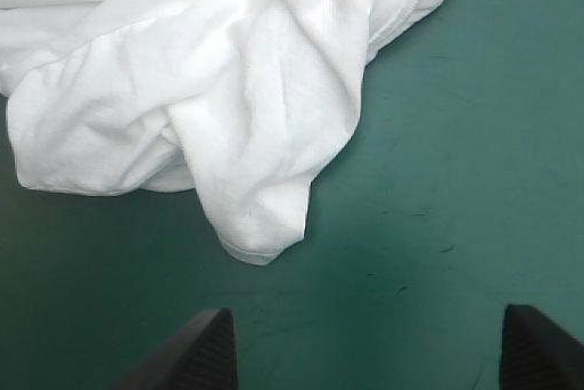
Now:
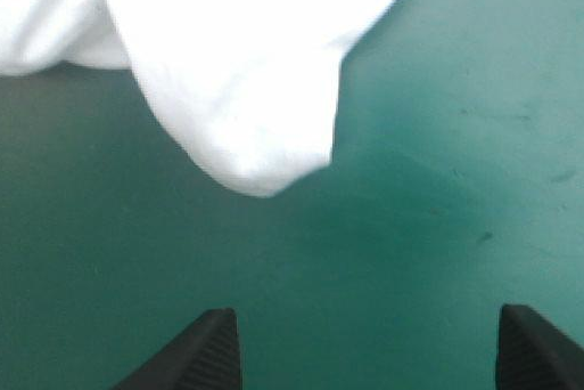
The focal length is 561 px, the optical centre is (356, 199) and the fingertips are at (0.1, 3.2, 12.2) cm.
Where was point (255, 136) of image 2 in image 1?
[260, 223]
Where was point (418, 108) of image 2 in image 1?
[358, 211]
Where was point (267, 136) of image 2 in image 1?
[267, 223]
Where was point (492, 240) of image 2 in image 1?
[406, 290]
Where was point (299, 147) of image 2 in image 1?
[286, 228]
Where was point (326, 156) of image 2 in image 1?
[302, 233]
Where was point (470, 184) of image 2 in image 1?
[391, 255]
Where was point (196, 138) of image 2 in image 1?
[227, 225]
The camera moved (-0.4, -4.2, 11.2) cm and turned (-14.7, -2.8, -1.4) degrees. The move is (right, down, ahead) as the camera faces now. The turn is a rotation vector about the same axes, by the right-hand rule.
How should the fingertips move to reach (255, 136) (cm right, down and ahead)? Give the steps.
Same point in image 1: (260, 223)
Lens distortion: small
With the camera's turn undone = (260, 223) rotated by (14.7, 2.8, 1.4) degrees = (288, 75)
Shift in y = 75 − 136 = -61 px
Pixels from centre = 75 − 199 = -124 px
Depth = (focal length × move down − pixels from centre × move ahead) ÷ shift = (561 × (-4.2) − (-124) × 11.2) ÷ (-61) = (-2356.2 − (-1388.8)) ÷ (-61) = -967.4 ÷ (-61) = 15.9 cm
Right of the camera = (x − centre x) × depth ÷ focal length = (255 − 356) × 15.9 ÷ 561 = -2.9 cm
Down from the camera = (y − centre y) × depth ÷ focal length = (136 − 199) × 15.9 ÷ 561 = -1.8 cm
From the fingertips = (right, down, depth) − fingertips = (-2.9, -1.8, 15.9) − (0.1, 3.2, 12.2) = (-3.0, -5.0, 3.7) cm
Would closing now pinch that exact spot? no
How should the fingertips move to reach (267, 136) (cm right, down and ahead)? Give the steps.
Same point in image 1: (267, 223)
Lens distortion: small
With the camera's turn undone = (267, 223) rotated by (14.7, 2.8, 1.4) degrees = (295, 76)
Shift in y = 76 − 136 = -60 px
Pixels from centre = 76 − 199 = -123 px
Depth = (focal length × move down − pixels from centre × move ahead) ÷ shift = (561 × (-4.2) − (-123) × 11.2) ÷ (-60) = (-2356.2 − (-1377.6)) ÷ (-60) = -978.6 ÷ (-60) = 16.3 cm
Right of the camera = (x − centre x) × depth ÷ focal length = (267 − 356) × 16.3 ÷ 561 = -2.6 cm
Down from the camera = (y − centre y) × depth ÷ focal length = (136 − 199) × 16.3 ÷ 561 = -1.8 cm
From the fingertips = (right, down, depth) − fingertips = (-2.6, -1.8, 16.3) − (0.1, 3.2, 12.2) = (-2.7, -5.0, 4.1) cm
Would closing now pinch that exact spot? no
